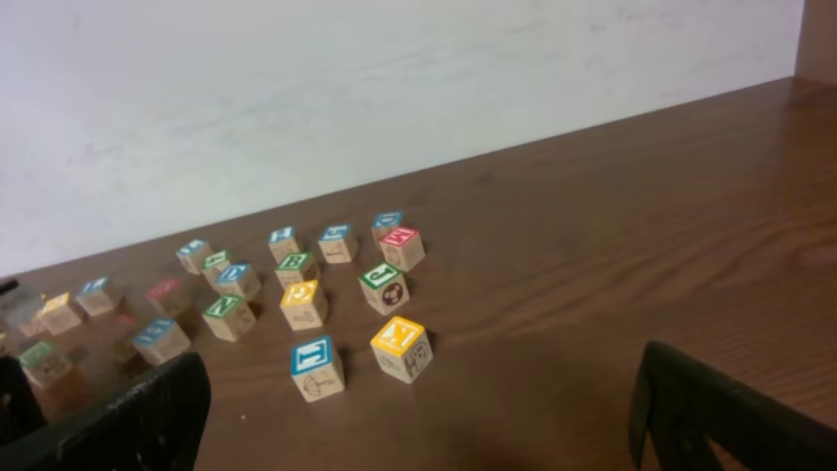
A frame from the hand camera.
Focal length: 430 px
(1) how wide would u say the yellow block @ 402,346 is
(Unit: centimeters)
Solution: Close to 4 cm.
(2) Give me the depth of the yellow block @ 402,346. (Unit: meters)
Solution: The depth is 0.29 m.
